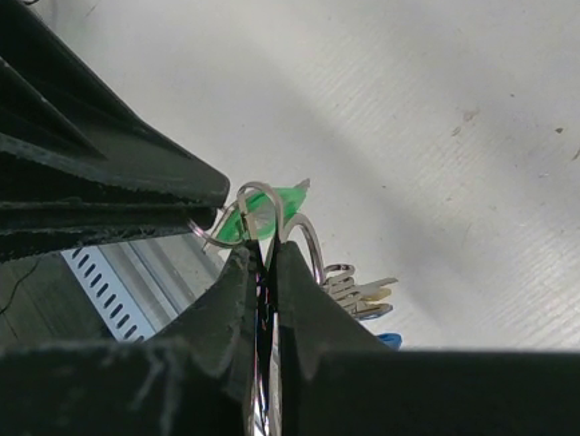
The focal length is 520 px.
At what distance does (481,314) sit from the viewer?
0.336 meters

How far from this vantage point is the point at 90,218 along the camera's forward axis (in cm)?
10.9

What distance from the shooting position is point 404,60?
0.351 meters

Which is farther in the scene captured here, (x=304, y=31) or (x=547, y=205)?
(x=304, y=31)

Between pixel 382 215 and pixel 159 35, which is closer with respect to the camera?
pixel 382 215

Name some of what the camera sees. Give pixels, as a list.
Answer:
- green-tagged silver key (243, 220)

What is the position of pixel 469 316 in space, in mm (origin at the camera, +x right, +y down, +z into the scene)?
(115, 62, 339)

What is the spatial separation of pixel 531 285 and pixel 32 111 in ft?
0.999

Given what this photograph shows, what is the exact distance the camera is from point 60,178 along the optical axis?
9.9cm

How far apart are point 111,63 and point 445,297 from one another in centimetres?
33.4

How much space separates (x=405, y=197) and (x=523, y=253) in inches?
3.15

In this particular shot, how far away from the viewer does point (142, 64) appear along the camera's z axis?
432 mm

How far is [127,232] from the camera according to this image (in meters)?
0.118

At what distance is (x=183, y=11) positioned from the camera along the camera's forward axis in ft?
1.364

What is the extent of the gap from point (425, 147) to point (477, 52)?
69 mm

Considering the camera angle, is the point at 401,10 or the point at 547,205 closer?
the point at 547,205

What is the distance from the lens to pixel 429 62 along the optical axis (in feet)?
1.132

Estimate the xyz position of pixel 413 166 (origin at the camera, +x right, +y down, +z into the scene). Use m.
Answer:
(0.083, -0.035, 0.350)
